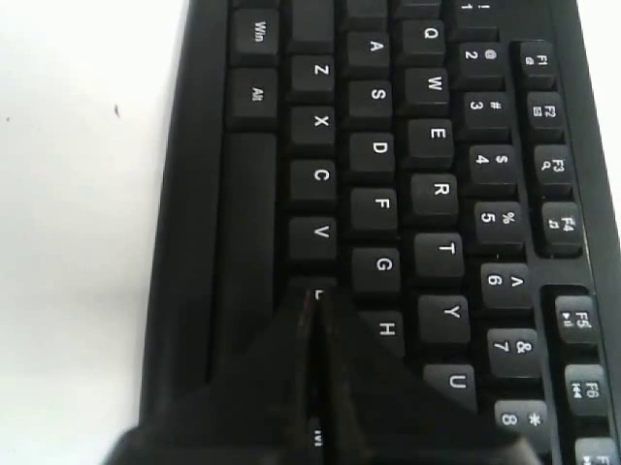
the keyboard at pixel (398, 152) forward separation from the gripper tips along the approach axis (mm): 52
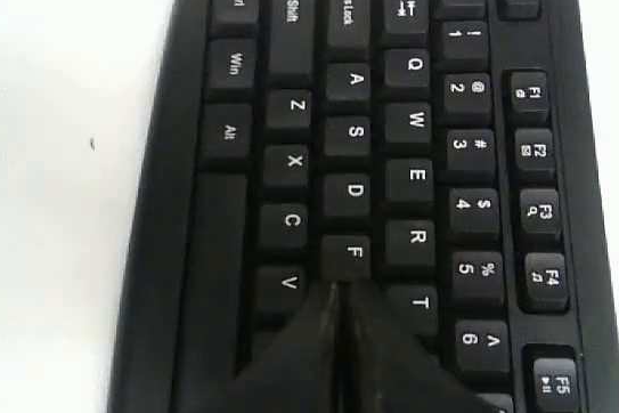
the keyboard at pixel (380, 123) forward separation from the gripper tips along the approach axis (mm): 73
